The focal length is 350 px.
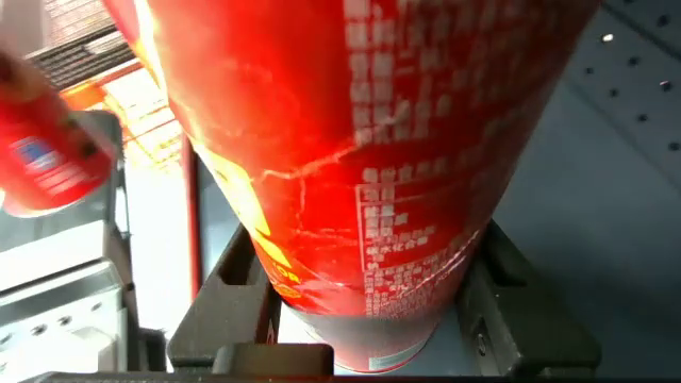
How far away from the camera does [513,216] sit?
23.3 cm

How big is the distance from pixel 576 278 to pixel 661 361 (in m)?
0.049

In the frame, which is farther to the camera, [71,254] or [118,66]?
[118,66]

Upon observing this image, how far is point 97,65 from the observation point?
0.586m

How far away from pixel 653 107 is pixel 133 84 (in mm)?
747

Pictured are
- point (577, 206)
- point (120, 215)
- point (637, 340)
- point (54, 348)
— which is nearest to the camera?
point (637, 340)

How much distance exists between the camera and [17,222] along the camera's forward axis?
413 mm

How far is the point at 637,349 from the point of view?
17.6 centimetres

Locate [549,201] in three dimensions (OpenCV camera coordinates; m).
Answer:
(0.138, 0.006, 0.232)

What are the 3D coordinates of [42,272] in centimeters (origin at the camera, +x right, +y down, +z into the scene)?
(-32.2, 8.6, 37.0)

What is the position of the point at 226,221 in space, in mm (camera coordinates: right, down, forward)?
(-87, 22, 261)

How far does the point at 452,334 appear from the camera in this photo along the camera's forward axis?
0.638ft

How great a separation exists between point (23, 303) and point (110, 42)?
421 mm

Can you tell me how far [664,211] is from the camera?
20.8 centimetres

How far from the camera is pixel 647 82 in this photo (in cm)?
21.5

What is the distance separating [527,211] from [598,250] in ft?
0.145

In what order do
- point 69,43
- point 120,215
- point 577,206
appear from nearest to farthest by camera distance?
point 577,206, point 120,215, point 69,43

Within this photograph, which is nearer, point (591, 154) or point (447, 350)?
point (447, 350)

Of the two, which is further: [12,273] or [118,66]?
[118,66]

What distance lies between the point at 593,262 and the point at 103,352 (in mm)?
420

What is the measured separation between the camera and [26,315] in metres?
0.374

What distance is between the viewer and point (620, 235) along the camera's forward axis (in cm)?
20.7

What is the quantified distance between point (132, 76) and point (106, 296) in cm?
44.9
